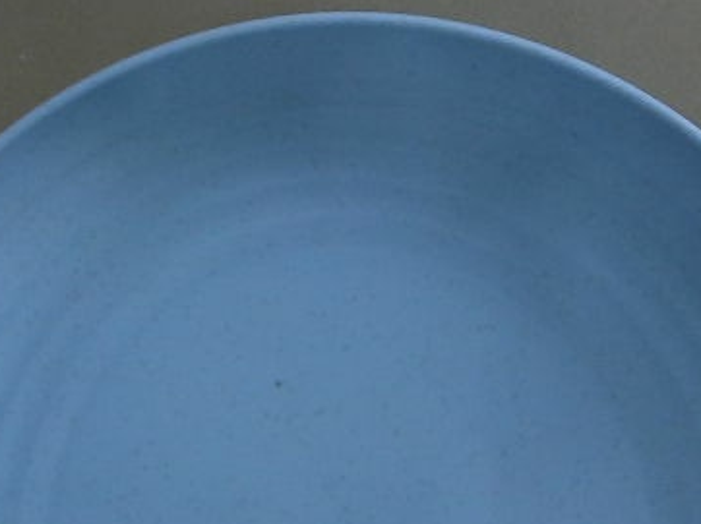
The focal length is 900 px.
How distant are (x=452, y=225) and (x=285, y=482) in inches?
2.67

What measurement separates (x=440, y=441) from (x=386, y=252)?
0.043m

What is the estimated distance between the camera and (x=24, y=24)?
214 millimetres

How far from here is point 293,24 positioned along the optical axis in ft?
0.590

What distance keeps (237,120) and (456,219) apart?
5.3 cm

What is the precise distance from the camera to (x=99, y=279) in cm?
20.1

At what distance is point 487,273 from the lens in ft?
0.661

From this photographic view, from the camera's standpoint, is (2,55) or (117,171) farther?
(2,55)

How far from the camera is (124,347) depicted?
7.97 inches

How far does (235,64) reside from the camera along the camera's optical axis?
185 millimetres

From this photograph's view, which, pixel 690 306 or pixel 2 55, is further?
pixel 2 55

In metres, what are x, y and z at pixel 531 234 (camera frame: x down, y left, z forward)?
(-0.006, -0.040, 0.200)

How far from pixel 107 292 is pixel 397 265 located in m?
0.066

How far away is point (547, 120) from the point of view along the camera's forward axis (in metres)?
0.187

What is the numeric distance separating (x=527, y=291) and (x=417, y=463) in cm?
4.5

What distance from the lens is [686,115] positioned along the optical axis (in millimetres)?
208

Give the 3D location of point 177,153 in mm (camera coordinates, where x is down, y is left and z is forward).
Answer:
(-24, 38, 195)

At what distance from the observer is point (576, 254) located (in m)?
0.198

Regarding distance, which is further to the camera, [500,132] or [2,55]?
[2,55]

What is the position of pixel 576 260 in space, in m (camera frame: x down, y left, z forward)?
(-0.001, -0.049, 0.199)

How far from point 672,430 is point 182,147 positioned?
0.401 ft
